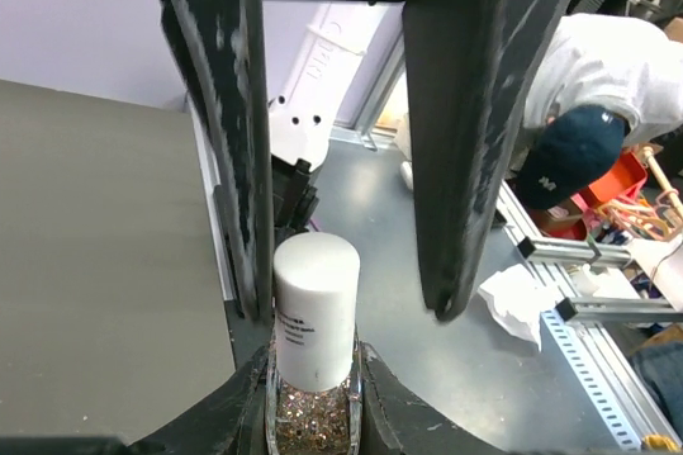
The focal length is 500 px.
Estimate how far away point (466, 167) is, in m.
0.08
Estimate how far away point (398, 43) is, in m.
0.76
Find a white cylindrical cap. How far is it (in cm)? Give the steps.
Location: (314, 264)
Opposite edges: (276, 312), (354, 312)
Span in the image = 354 - 276 = 78 px
Physical span ≈ 1.4 cm
Distance = focal length × physical span / span in the image = 500 × 1.4 / 78 = 9.0 cm
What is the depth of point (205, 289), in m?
0.53
